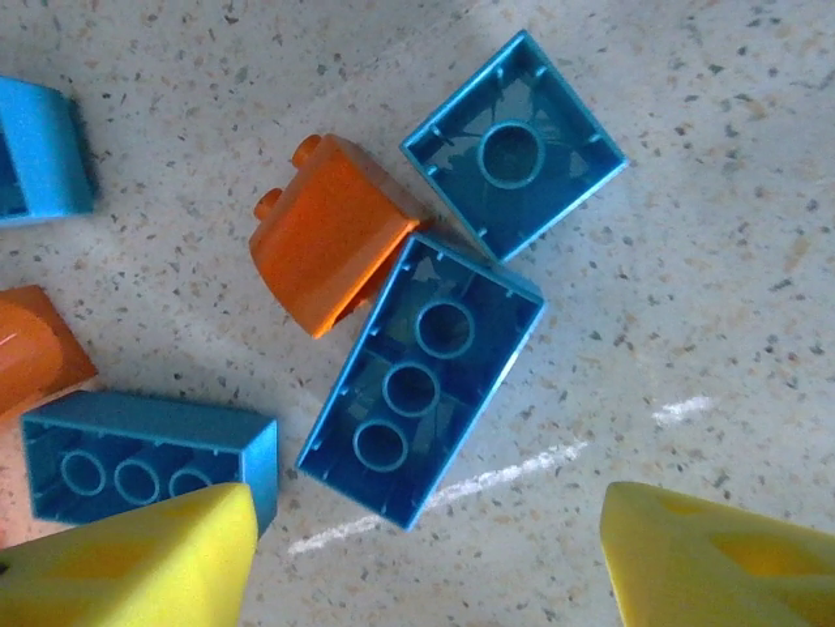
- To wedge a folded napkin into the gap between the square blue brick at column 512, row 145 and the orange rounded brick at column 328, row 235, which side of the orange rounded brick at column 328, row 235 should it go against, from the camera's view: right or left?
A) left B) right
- B) right
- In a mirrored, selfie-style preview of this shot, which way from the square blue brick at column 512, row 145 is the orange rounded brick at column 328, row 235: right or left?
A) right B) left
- A) right
